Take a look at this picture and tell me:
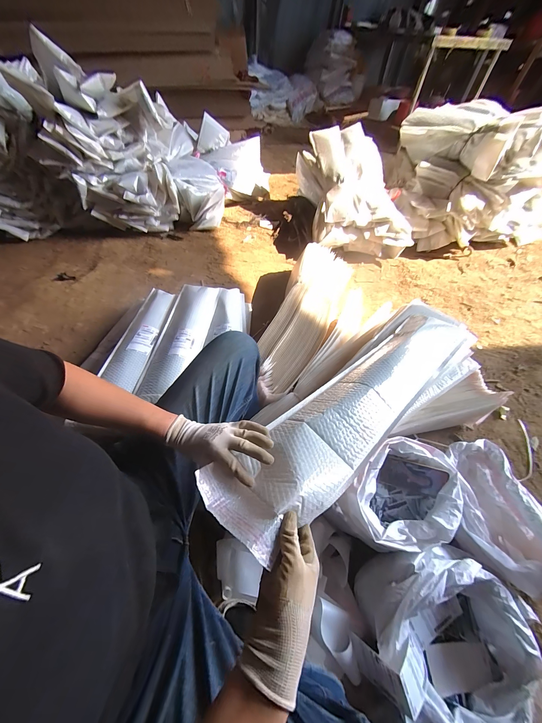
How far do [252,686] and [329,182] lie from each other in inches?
69.12

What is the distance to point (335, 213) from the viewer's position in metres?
1.29

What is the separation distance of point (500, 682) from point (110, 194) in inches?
81.47

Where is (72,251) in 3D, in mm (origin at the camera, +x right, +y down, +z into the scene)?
(-1067, -588, 1359)

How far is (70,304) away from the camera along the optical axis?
1.14m

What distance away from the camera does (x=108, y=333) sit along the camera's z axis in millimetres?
1051

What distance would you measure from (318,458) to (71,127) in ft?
5.28

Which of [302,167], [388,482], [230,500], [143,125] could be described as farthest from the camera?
[302,167]

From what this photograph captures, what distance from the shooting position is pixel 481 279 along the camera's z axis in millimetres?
1328

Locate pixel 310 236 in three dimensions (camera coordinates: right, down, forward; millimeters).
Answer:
(223, -706, 1424)

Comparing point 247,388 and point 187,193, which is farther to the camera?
point 187,193

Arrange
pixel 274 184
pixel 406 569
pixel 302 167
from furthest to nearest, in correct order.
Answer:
pixel 274 184, pixel 302 167, pixel 406 569

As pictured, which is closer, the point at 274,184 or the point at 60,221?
the point at 60,221

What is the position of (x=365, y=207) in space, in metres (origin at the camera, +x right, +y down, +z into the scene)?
(0.485, -0.788, 1.298)

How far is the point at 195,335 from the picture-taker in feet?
2.91

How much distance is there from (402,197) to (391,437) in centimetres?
128.5

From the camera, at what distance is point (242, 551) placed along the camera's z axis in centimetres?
61.6

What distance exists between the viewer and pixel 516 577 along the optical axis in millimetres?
560

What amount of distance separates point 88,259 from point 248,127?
1862mm

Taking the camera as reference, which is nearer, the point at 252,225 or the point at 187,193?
the point at 187,193

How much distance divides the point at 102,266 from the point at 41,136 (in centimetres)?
52.8

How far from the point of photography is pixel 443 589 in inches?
20.21

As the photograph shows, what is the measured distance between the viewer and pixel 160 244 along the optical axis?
142.9 cm
